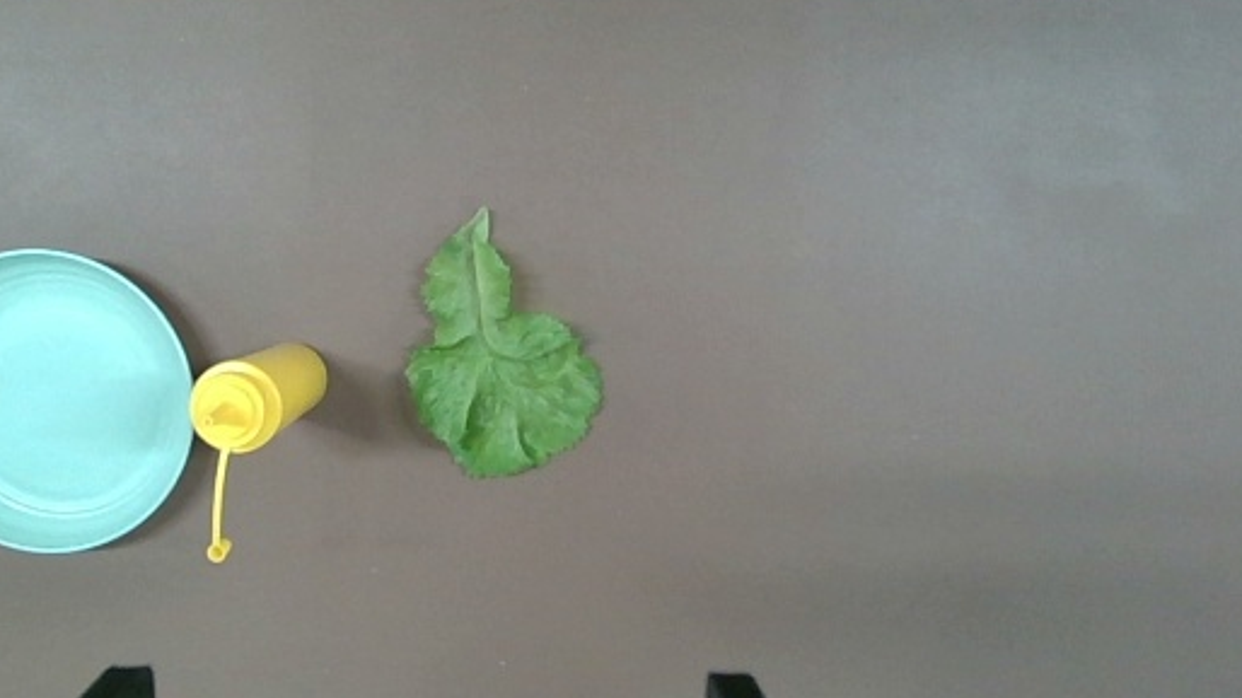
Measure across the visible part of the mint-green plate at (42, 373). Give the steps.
Physical size ≈ 19.8 cm
Edges: (41, 249), (41, 551)
Apparent size = 551 − 249 = 302 px
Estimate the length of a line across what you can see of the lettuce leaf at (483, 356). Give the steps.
Physical size ≈ 14.1 cm
Edges: (425, 276), (552, 452)
Apparent size = √((552 − 425)² + (452 − 276)²) = 217 px
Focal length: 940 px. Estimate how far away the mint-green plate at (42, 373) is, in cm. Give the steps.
Distance from the camera = focal length × physical size ÷ apparent size = 940 × 19.8 ÷ 302 = 61.6 cm
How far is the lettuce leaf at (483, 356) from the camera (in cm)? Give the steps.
Distance from the camera = focal length × physical size ÷ apparent size = 940 × 14.1 ÷ 217 = 61.1 cm
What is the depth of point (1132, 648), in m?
0.627
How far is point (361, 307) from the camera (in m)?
0.612
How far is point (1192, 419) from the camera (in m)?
0.609
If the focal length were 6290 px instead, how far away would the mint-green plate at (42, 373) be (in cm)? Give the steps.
Distance from the camera = focal length × physical size ÷ apparent size = 6290 × 19.8 ÷ 302 = 412.4 cm
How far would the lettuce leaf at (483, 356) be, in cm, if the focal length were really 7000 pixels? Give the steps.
Distance from the camera = focal length × physical size ÷ apparent size = 7000 × 14.1 ÷ 217 = 454.8 cm
